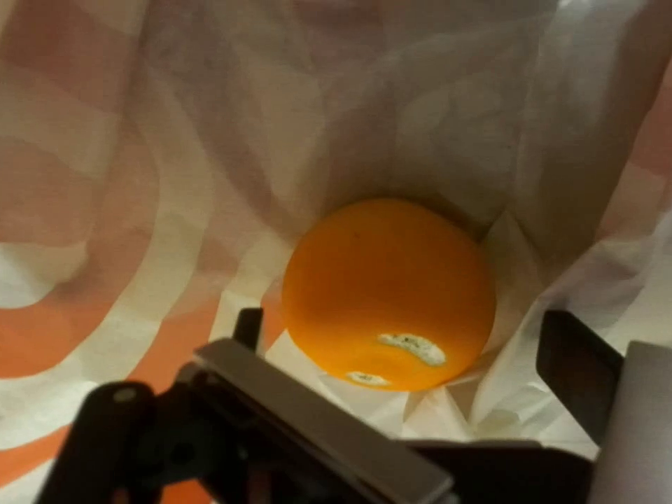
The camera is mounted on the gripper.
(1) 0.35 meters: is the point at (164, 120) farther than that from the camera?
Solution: no
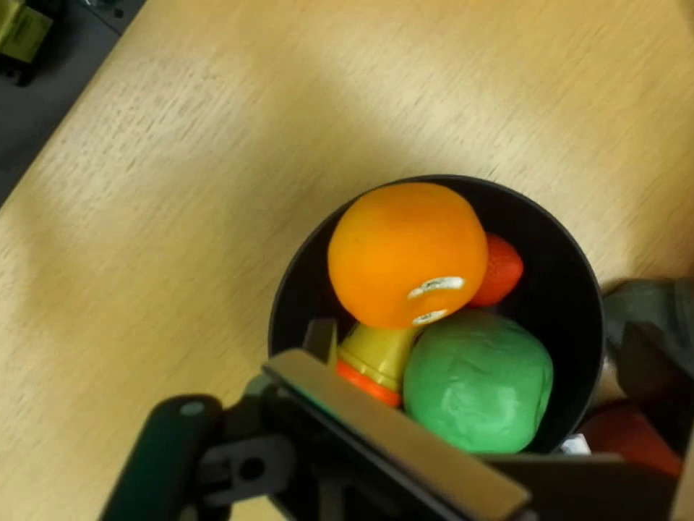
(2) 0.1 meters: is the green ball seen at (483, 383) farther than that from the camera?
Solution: yes
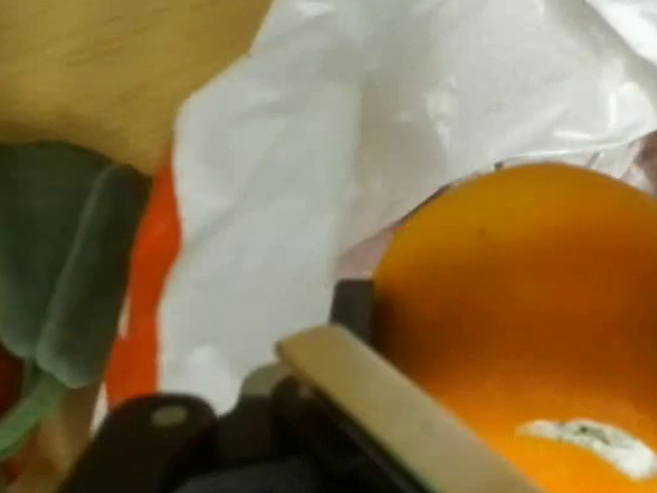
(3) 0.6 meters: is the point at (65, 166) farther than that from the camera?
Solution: no
